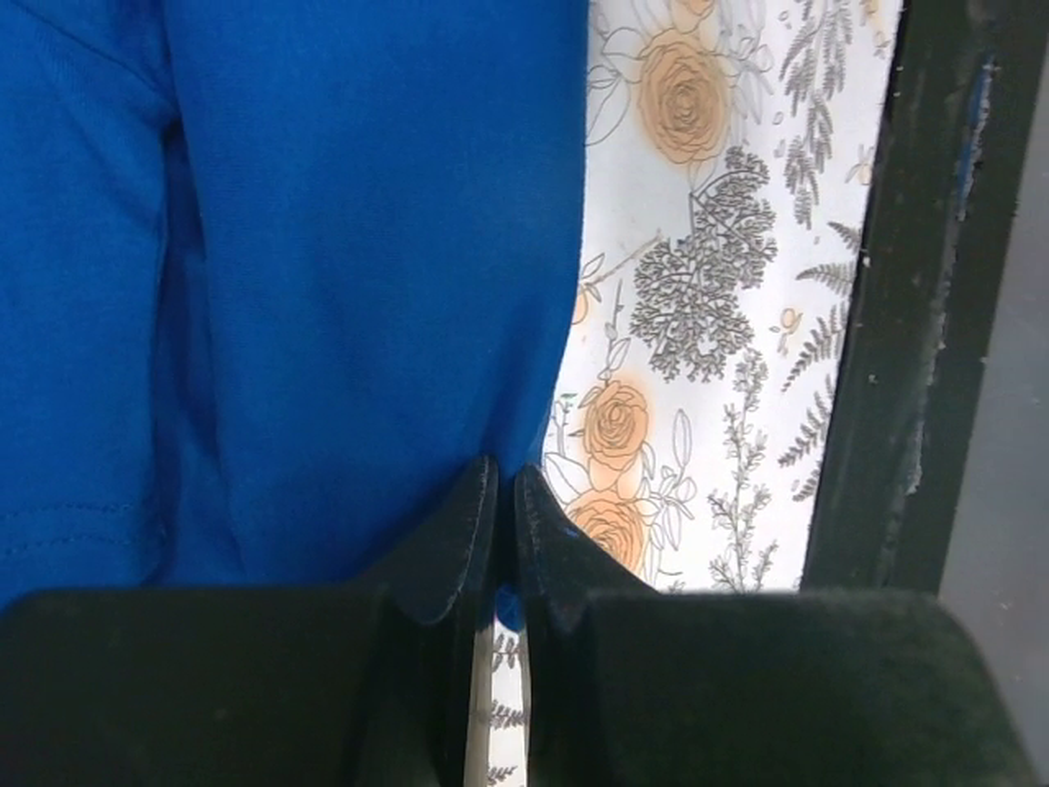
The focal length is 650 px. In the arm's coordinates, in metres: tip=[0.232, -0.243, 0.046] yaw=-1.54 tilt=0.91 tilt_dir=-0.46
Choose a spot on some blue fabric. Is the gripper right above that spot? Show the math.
Blue fabric: pixel (292, 217)
Where the gripper would land: (448, 455)
Offset right in the image: about -0.047 m
Offset up in the image: about 0.054 m
Image right, in the arm's axes = (cos(yaw), sin(yaw)) = (cos(-1.54), sin(-1.54)) = (0.031, -1.000)
Image up, in the arm's axes = (-sin(yaw), cos(yaw)) = (1.000, 0.031)
Move = offset right * image right + offset up * image up = -0.047 * (0.031, -1.000) + 0.054 * (1.000, 0.031) = (0.053, 0.049) m
New position = tip + move = (0.232, -0.243) + (0.053, 0.049) = (0.285, -0.194) m
Distance to move = sqrt(0.053^2 + 0.049^2) = 0.072 m
Lined up (within 0.02 m)? 0.072 >= 0.02, so no
